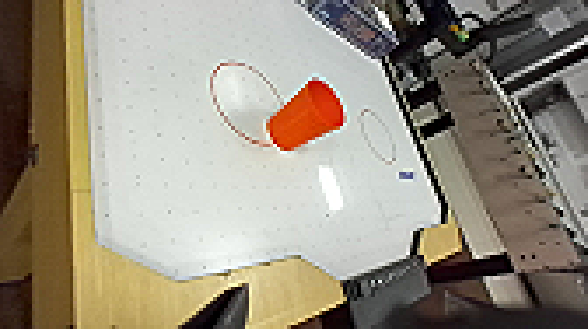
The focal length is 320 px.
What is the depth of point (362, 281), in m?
0.42
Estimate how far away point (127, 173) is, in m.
0.28
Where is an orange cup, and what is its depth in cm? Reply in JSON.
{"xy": [309, 117], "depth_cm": 38.8}
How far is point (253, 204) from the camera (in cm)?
36.9
